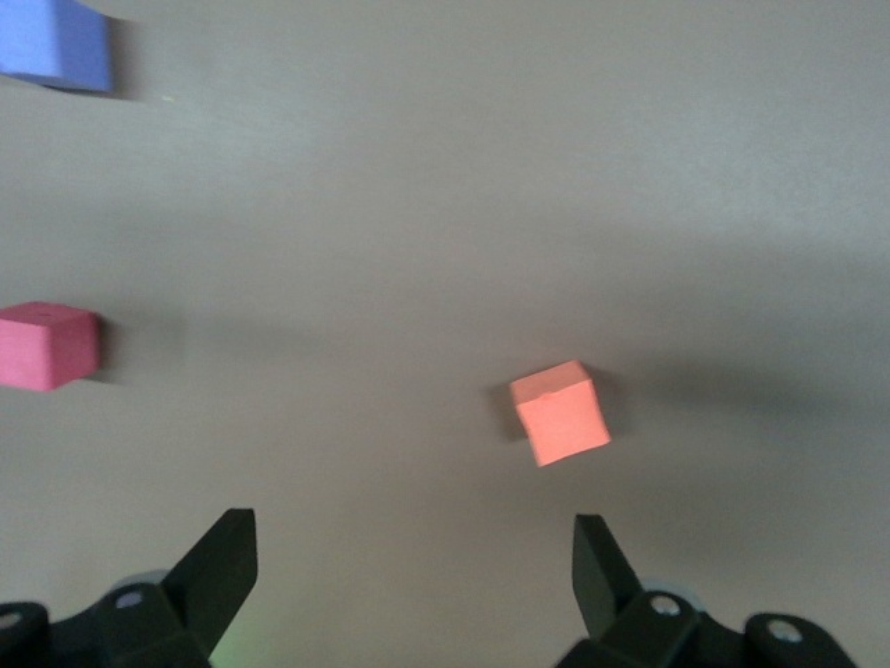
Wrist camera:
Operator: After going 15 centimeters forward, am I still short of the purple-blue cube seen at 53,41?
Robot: Yep
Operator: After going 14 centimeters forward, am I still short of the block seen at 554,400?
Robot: Yep
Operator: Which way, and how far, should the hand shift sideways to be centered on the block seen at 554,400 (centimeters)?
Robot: 9.5 centimeters right
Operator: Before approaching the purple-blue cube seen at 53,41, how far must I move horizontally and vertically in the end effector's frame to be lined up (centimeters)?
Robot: 27.5 centimeters left, then 25.7 centimeters up
